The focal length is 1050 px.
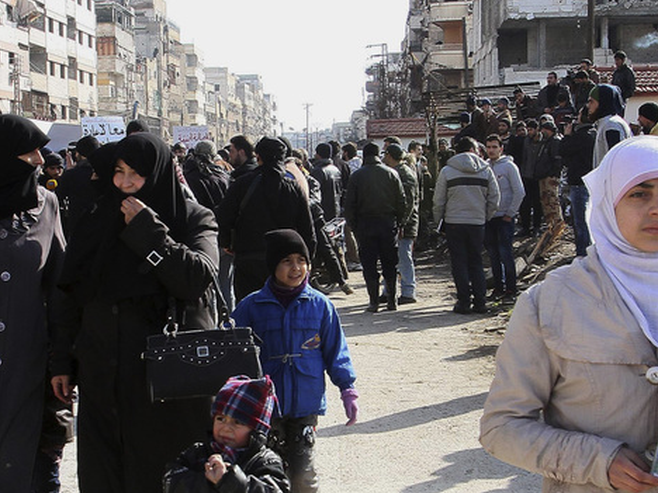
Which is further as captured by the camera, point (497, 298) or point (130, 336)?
point (497, 298)

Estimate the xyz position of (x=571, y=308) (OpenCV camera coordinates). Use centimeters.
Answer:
(53, 14, 233)

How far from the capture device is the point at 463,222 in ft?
38.0

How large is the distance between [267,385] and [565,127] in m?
16.2

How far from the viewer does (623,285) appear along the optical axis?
2323mm

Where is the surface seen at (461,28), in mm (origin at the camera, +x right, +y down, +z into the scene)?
(7953, -13147, 65847)

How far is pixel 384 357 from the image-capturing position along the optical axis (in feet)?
31.4

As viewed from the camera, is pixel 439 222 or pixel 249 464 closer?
pixel 249 464

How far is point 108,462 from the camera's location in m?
4.07

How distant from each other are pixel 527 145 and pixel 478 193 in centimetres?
532

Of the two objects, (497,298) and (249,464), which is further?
(497,298)

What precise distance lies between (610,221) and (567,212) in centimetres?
1061

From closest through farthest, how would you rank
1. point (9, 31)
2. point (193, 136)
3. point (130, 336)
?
1. point (130, 336)
2. point (193, 136)
3. point (9, 31)

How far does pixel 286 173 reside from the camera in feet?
26.8

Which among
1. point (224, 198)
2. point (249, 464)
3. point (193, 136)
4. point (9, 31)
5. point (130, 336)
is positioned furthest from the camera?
point (9, 31)

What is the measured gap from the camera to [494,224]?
1211 cm

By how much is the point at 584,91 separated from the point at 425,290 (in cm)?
593

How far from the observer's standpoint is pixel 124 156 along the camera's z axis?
392 centimetres

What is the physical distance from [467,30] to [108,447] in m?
62.1

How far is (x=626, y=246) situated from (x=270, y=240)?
2525 millimetres

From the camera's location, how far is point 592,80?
19.1 m

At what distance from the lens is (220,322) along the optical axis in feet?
14.9

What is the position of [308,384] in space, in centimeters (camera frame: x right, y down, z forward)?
(-10, 62, 468)
